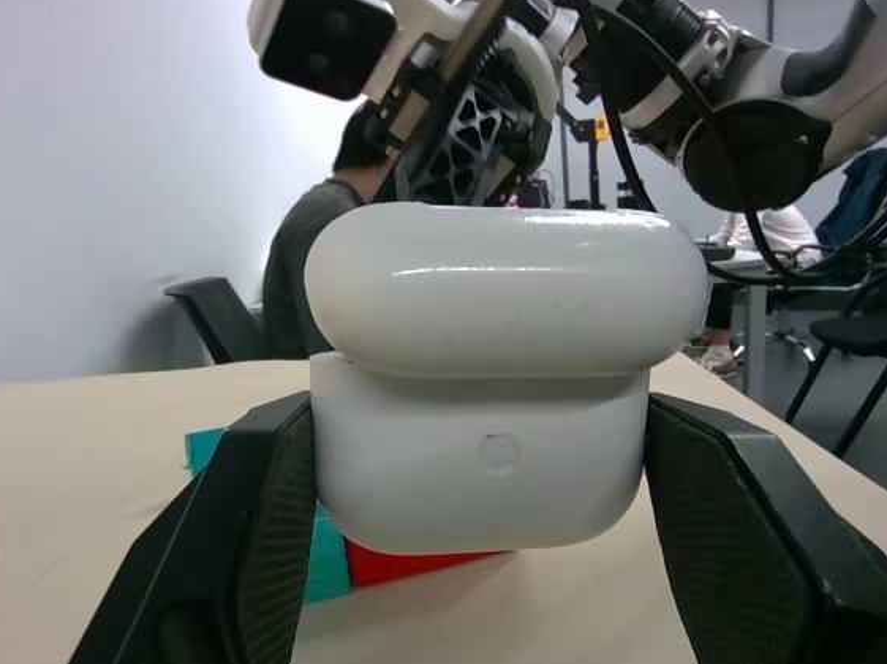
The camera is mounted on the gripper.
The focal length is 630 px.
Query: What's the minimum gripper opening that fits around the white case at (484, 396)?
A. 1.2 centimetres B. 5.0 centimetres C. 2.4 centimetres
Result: B. 5.0 centimetres
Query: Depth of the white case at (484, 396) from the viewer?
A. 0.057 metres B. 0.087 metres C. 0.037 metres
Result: B. 0.087 metres
